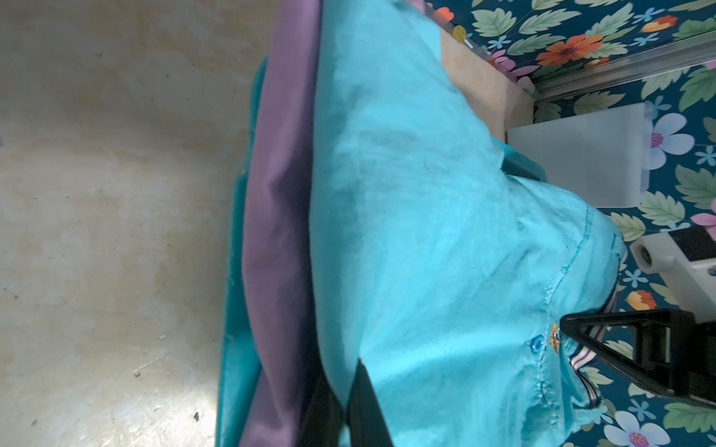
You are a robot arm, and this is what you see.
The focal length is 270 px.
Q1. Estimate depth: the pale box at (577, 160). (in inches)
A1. 16.2 in

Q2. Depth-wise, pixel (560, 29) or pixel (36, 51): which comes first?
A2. pixel (36, 51)

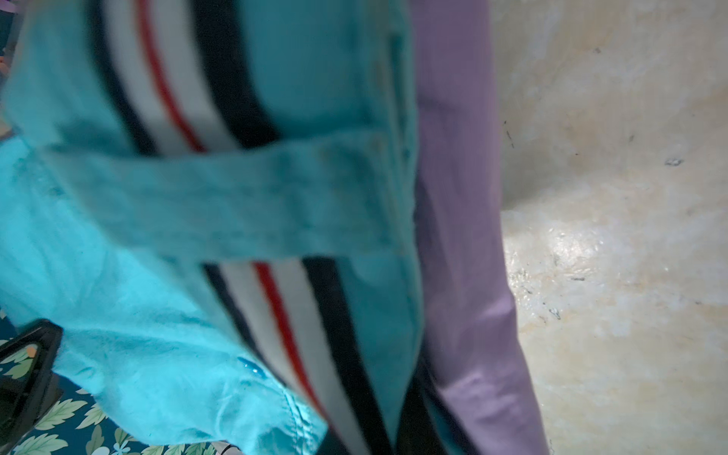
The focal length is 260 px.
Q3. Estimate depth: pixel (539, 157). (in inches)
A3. 6.6 in

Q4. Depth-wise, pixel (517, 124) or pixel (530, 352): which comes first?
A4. pixel (517, 124)

